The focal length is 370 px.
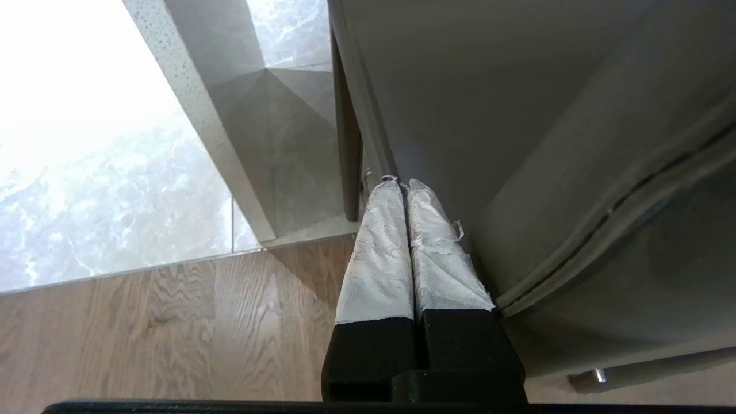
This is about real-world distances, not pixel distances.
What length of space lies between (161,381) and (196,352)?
7.8 centimetres

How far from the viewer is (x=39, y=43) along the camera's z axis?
119.2cm

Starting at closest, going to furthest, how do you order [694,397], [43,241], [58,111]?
[694,397], [43,241], [58,111]

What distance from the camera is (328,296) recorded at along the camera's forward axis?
31.17 inches

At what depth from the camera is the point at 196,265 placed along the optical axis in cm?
82.2

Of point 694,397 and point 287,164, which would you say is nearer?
point 694,397

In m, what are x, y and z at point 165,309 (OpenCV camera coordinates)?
(-0.424, 0.198, 0.776)

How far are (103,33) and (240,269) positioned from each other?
101.8 cm

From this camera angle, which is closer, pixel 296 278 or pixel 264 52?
pixel 296 278

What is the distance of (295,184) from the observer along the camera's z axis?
92.7cm

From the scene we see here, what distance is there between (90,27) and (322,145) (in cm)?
95.1

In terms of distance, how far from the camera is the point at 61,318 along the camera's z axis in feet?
2.513

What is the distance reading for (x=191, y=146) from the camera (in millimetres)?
987

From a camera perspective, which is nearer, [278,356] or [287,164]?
[278,356]

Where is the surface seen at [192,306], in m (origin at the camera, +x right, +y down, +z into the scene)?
(-0.368, 0.193, 0.779)

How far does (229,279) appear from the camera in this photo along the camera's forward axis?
806mm

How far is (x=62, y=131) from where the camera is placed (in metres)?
1.007

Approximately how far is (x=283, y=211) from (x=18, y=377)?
1.947 feet

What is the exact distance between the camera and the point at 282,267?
0.821 m

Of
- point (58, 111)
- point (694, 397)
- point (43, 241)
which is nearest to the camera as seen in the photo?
point (694, 397)

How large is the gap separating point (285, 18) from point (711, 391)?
1481 mm

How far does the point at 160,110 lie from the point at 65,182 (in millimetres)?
299

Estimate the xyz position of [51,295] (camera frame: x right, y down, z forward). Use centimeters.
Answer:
(-67.5, 17.3, 78.9)
